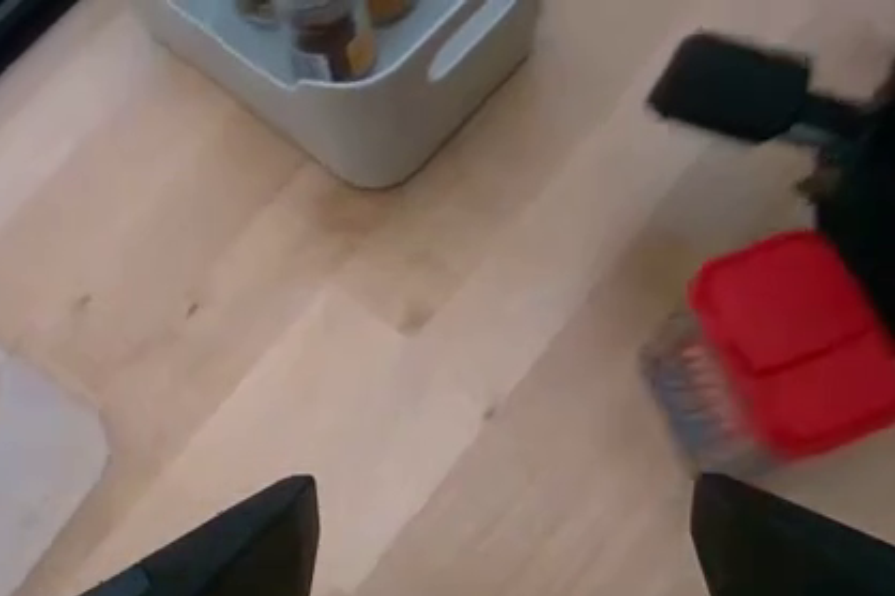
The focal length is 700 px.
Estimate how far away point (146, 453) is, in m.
0.29
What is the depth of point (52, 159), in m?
0.33
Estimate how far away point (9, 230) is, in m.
0.32
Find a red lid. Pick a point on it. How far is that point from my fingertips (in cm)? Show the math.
Where the fingertips would meet: pixel (498, 514), depth ≈ 11.0 cm
Red lid: pixel (797, 335), depth ≈ 20.7 cm
Ahead = object depth − fingertip depth = 20.7 − 11.0 = 9.7 cm
Right of the fingertips ≈ 9.9 cm
Down from the fingertips ≈ -3.6 cm
Straight-line distance = √(ahead² + right² + down²) = √(9.7² + 9.9² + (-3.6)²) = 14.3 cm
